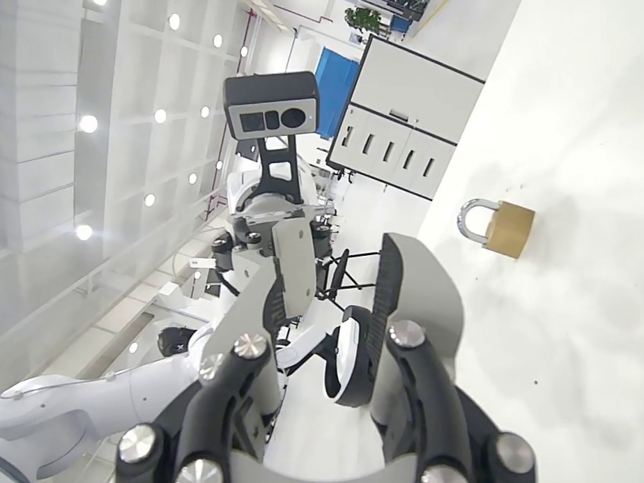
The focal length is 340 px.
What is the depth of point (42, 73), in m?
3.027
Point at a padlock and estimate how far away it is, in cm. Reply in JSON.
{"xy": [508, 230], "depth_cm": 27.7}
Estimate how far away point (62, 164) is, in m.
3.633
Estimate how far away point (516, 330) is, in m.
0.256
